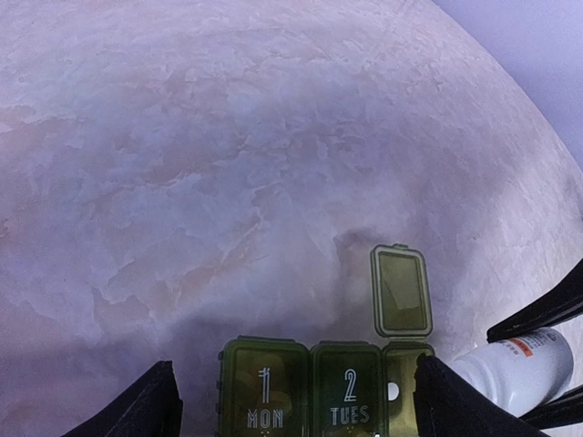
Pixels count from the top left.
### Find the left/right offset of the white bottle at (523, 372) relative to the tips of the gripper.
0.077 m right.

